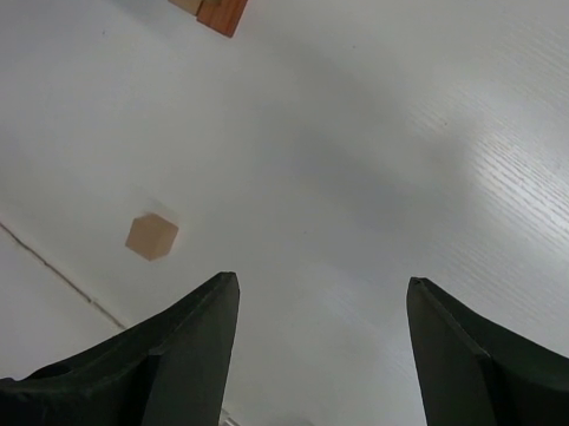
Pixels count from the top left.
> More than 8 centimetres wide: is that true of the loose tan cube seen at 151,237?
Nope.
